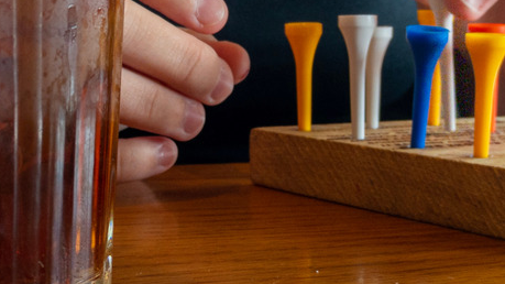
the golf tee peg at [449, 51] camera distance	31.3 cm
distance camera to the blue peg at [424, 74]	28.7 cm
